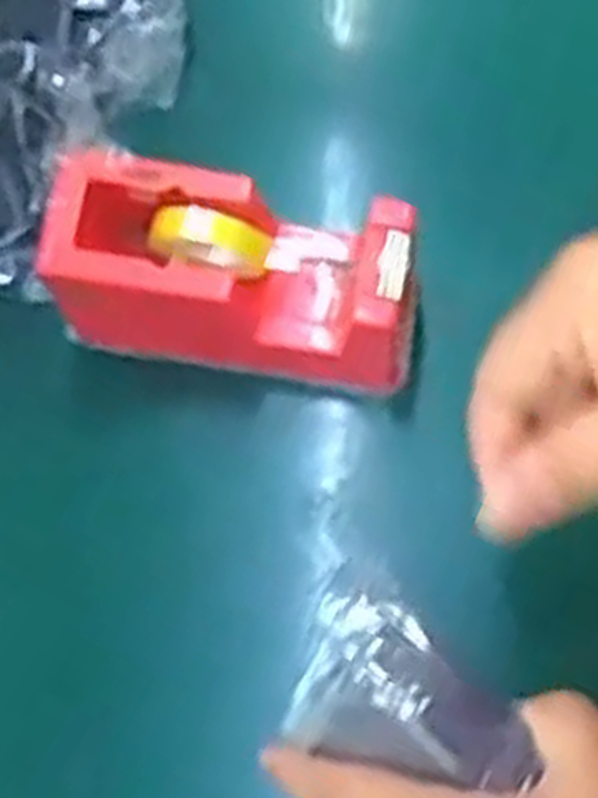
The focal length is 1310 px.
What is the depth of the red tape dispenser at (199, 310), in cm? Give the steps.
Edge pixels: (39, 239), (417, 303)
Real span ≈ 14.1 cm
Apparent span = sqrt((417 - 39)^2 + (303 - 239)^2) = 383 px
Distance from the camera = focal length * real span / apparent span = 1310 * 14.1 / 383 = 48.2 cm
